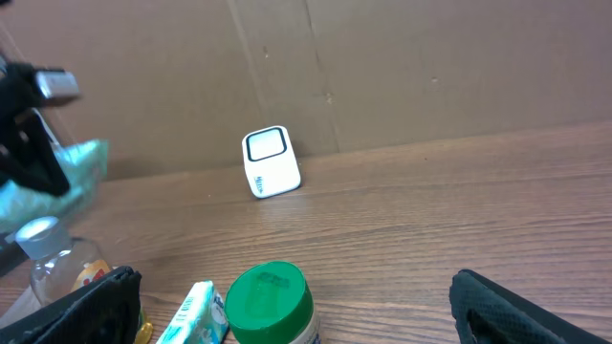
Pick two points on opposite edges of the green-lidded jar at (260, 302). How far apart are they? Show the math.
True size ≈ 6.6 cm
Endpoints: (226, 302), (313, 302)
Apparent size = 313 − 226 = 87 px
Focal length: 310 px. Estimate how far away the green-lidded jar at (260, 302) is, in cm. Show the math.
Depth = focal length × true size ÷ apparent size = 310 × 6.6 ÷ 87 = 23.5 cm
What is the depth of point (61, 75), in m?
0.32
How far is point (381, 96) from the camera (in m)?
0.58
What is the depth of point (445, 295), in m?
0.29
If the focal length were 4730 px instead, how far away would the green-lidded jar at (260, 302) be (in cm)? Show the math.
Depth = focal length × true size ÷ apparent size = 4730 × 6.6 ÷ 87 = 358.8 cm
